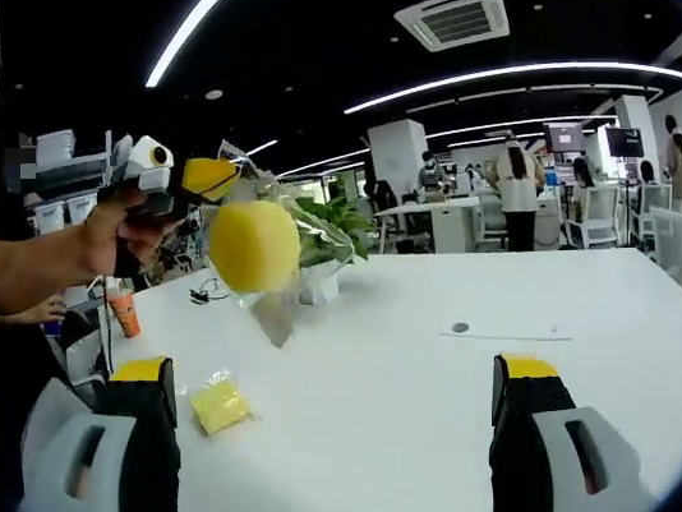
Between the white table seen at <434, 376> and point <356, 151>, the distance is 5646mm.
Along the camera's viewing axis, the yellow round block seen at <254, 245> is 187mm out.
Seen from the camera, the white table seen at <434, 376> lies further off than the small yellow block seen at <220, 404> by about 58mm.
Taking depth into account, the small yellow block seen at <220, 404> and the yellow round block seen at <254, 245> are 315mm apart.
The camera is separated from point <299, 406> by 388mm.
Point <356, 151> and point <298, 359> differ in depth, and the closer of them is point <298, 359>.
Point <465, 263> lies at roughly 909mm from the camera.
